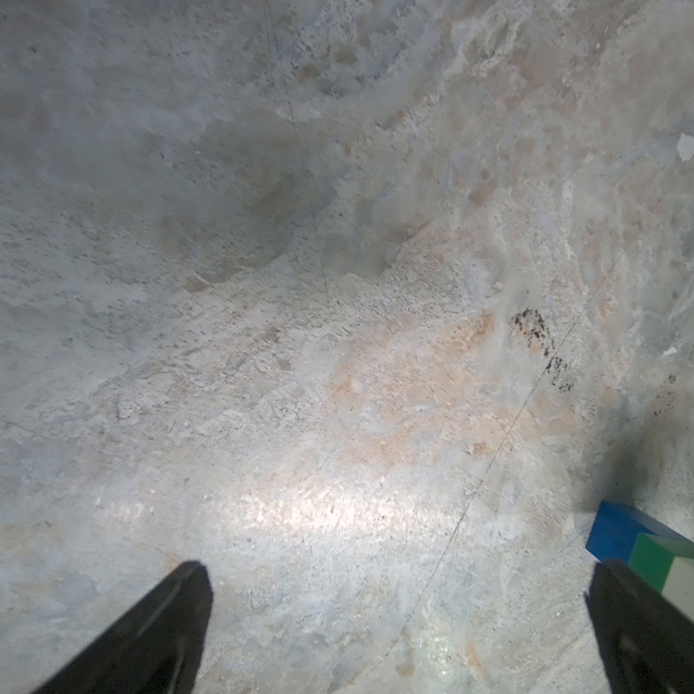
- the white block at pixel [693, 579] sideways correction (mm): 136 right
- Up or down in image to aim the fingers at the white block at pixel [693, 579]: down
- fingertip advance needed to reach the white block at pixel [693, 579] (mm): 54
